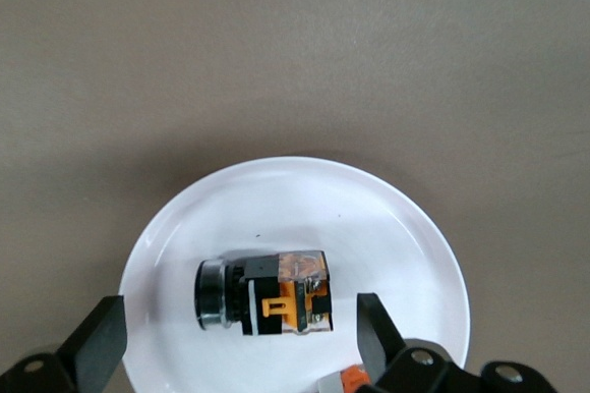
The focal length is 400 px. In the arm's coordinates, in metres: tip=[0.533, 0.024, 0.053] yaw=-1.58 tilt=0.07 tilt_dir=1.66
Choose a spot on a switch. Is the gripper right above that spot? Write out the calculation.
Switch: pixel (264, 291)
Going straight down, the gripper lands at: (248, 272)
Error right in the picture ≈ 0.008 m
Error up in the picture ≈ -0.008 m
Picture right, in the arm's axes = (cos(yaw), sin(yaw)) = (cos(-1.58), sin(-1.58)) = (-0.009, -1.000)
Picture up, in the arm's axes = (-sin(yaw), cos(yaw)) = (1.000, -0.009)
Move = error right * picture right + error up * picture up = 0.008 * (-0.009, -1.000) + (-0.008) * (1.000, -0.009) = (-0.008, -0.008) m
Goal = tip + move = (0.533, 0.024) + (-0.008, -0.008) = (0.525, 0.016) m
Distance to move = sqrt((-0.008)^2 + (-0.008)^2) = 0.011 m
Lined up (within 0.02 m)? 0.011 < 0.02, so yes
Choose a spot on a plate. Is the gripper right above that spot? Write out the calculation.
Plate: pixel (345, 219)
Going straight down, the gripper lands at: (248, 272)
Error right in the picture ≈ 0.050 m
Error up in the picture ≈ 0.020 m
Picture right, in the arm's axes = (cos(yaw), sin(yaw)) = (cos(-1.58), sin(-1.58)) = (-0.009, -1.000)
Picture up, in the arm's axes = (-sin(yaw), cos(yaw)) = (1.000, -0.009)
Move = error right * picture right + error up * picture up = 0.050 * (-0.009, -1.000) + 0.020 * (1.000, -0.009) = (0.020, -0.050) m
Goal = tip + move = (0.533, 0.024) + (0.020, -0.050) = (0.553, -0.026) m
Distance to move = sqrt(0.020^2 + (-0.050)^2) = 0.054 m
Lined up (within 0.02 m)? 0.054 >= 0.02, so no
